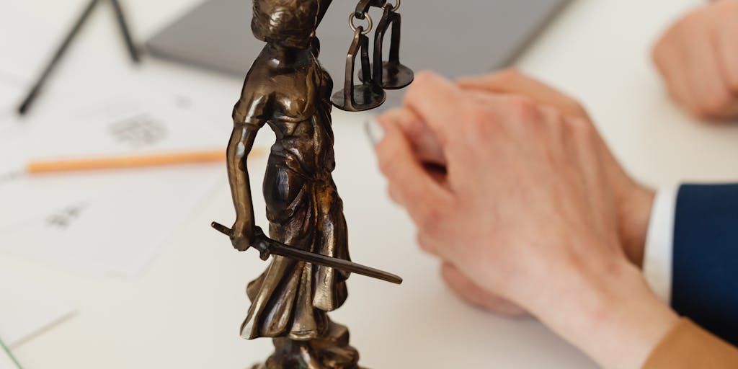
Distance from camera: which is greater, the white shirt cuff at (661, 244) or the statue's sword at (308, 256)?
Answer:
white shirt cuff
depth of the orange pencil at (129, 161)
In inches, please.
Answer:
29.1
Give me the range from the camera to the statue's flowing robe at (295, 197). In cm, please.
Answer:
48.7
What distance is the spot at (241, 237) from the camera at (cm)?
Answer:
47.0
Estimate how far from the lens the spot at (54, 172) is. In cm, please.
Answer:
73.9
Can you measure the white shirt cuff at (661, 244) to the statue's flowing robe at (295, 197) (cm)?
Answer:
25.5
